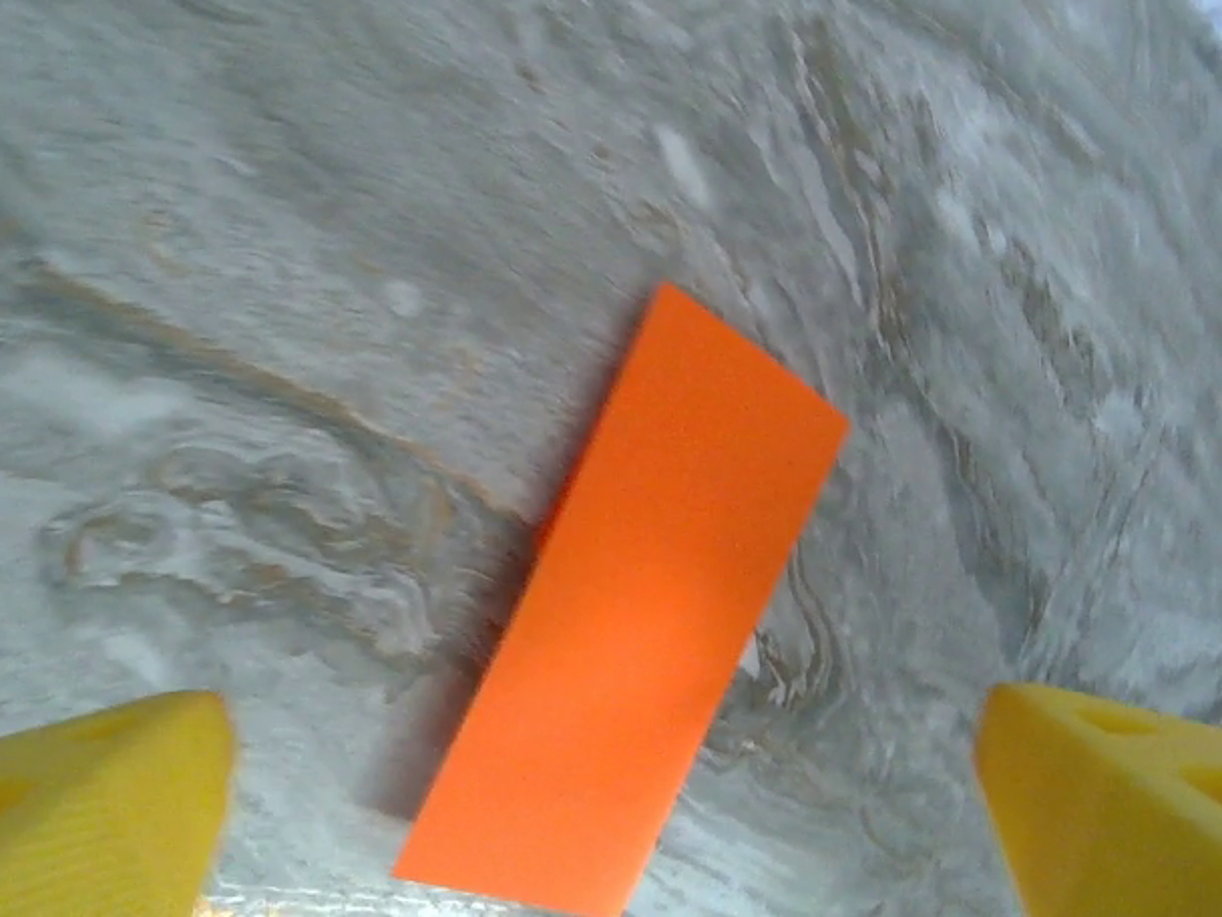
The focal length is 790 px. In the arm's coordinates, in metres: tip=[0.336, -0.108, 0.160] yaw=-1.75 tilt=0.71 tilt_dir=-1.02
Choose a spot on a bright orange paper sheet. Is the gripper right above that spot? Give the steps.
Bright orange paper sheet: at (688, 499)
Where the gripper would land: (316, 566)
Gap right in the image ≈ 0.120 m
Gap up in the image ≈ 0.014 m
Image right, in the arm's axes = (cos(yaw), sin(yaw)) = (cos(-1.75), sin(-1.75)) = (-0.178, -0.984)
Image up, in the arm's axes = (-sin(yaw), cos(yaw)) = (0.984, -0.178)
Move = gap right * image right + gap up * image up = 0.120 * (-0.178, -0.984) + 0.014 * (0.984, -0.178) = (-0.008, -0.121) m
Target = tip + move = (0.336, -0.108) + (-0.008, -0.121) = (0.328, -0.229) m
Length of the move = sqrt((-0.008)^2 + (-0.121)^2) = 0.121 m
Lined up (within 0.02 m)? 0.121 >= 0.02, so no
